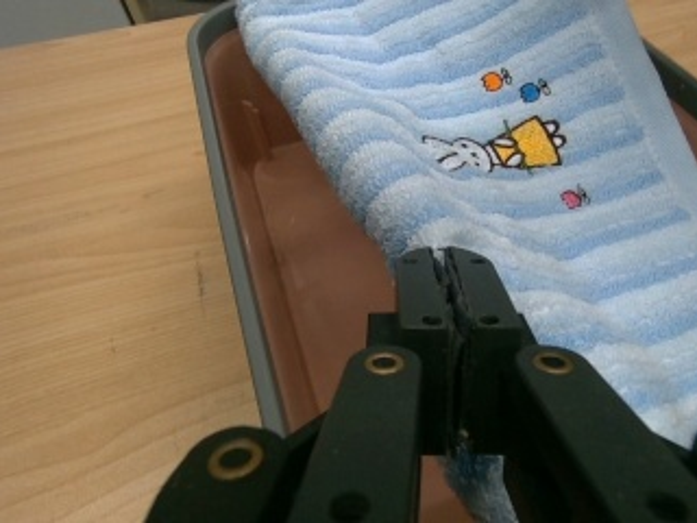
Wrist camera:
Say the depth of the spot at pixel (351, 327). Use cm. Close to 22.2 cm.
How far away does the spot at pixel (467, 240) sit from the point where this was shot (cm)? That's 13.8 cm.
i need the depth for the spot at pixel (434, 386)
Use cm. It's roughly 8.0 cm from the lens.
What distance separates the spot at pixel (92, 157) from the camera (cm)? That's 31.1 cm.
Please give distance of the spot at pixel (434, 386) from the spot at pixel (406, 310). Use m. 0.014 m
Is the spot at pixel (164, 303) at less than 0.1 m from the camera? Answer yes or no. No.
